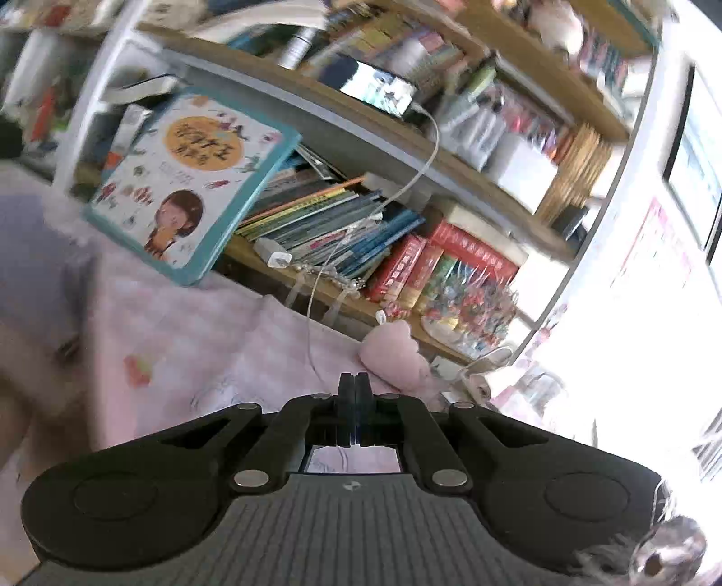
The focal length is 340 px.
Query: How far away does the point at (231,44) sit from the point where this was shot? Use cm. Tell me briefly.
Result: 43.7 centimetres, roughly.
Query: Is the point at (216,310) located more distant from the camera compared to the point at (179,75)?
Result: No.
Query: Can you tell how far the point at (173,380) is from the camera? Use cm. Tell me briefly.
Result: 26.5 centimetres from the camera.
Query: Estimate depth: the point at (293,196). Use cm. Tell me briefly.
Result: 56.2 centimetres from the camera.
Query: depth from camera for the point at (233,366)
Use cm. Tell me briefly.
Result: 31.8 centimetres.
